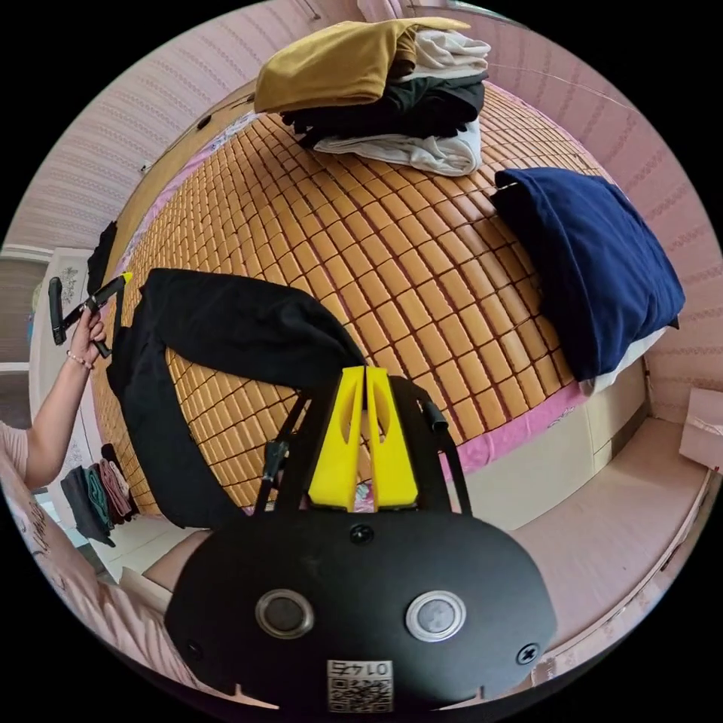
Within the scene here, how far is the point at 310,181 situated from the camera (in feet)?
0.66

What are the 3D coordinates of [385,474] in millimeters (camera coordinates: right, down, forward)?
(7, 34, 64)

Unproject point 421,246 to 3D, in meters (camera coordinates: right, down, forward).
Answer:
(0.055, -0.114, 0.174)

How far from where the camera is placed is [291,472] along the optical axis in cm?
6.3

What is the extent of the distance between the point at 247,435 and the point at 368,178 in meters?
0.33

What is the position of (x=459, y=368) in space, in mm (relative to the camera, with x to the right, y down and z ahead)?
(84, 0, 172)

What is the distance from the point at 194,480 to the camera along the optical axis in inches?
9.37

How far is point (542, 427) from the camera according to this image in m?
0.16

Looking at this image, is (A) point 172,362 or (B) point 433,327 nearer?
(B) point 433,327

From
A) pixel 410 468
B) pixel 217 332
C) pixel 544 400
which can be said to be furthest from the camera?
pixel 217 332

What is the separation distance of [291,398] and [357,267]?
0.480 feet

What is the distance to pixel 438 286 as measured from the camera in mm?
172

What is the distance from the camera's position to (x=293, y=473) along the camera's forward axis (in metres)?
0.06

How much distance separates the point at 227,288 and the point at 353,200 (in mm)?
181

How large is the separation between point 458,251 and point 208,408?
0.35 m

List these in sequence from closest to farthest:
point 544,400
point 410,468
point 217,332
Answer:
1. point 410,468
2. point 544,400
3. point 217,332

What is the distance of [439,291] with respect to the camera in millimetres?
172

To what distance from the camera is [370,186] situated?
0.18m

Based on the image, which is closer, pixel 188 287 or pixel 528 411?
pixel 528 411

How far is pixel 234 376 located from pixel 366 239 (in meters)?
0.21

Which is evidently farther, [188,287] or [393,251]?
[188,287]

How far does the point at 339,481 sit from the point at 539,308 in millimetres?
212

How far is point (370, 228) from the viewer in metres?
0.18
